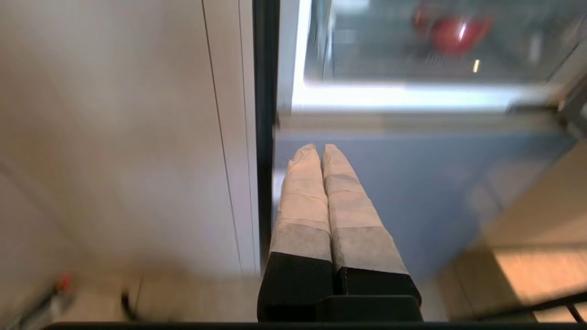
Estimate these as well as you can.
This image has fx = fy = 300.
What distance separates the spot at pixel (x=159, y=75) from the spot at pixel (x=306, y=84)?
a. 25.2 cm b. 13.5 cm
a

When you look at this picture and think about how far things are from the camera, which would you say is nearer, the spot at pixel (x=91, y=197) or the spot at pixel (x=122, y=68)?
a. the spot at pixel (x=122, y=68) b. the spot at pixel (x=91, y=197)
a

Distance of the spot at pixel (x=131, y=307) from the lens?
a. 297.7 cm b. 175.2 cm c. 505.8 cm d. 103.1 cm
d

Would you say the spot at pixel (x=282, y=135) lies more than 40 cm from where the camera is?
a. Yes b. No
a

